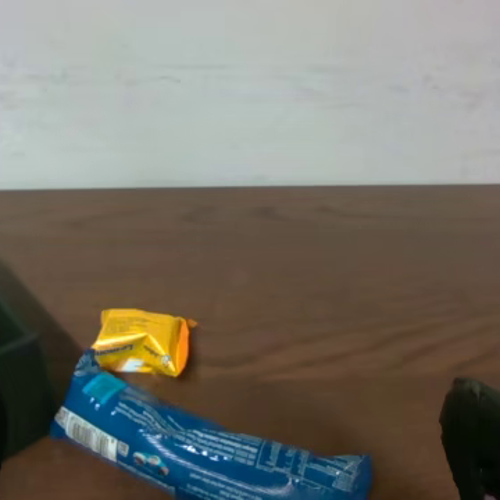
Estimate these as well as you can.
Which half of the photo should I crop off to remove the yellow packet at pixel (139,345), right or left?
left
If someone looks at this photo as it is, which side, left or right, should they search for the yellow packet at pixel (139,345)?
left
